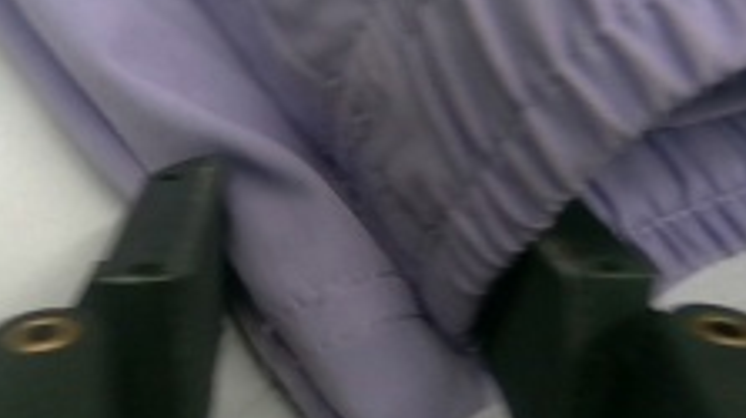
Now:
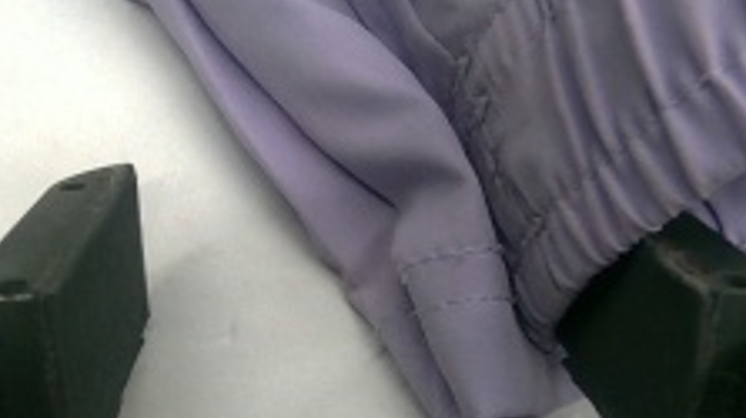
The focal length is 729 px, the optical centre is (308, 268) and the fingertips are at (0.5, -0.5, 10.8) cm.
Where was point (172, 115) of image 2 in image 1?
[45, 157]
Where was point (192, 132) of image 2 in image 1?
[68, 175]
